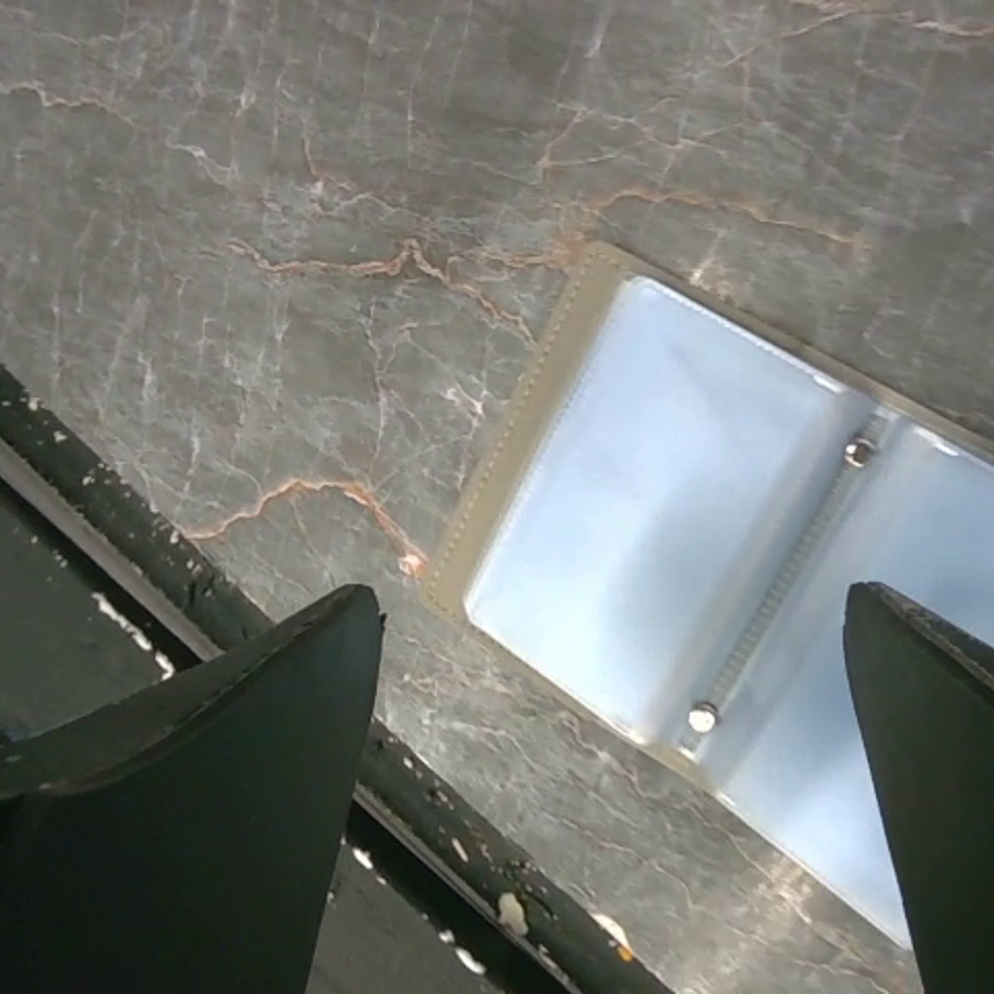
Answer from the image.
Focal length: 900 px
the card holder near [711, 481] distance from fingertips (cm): 6.2
